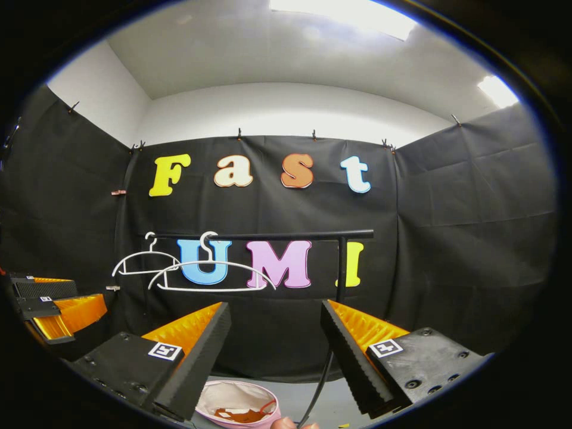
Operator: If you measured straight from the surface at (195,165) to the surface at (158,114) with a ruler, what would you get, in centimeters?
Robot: 136.7cm
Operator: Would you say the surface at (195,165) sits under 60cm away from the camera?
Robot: No
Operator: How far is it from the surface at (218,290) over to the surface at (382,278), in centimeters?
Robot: 97.0cm
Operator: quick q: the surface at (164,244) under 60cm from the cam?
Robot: No
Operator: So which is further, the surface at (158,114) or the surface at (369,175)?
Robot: The surface at (158,114)
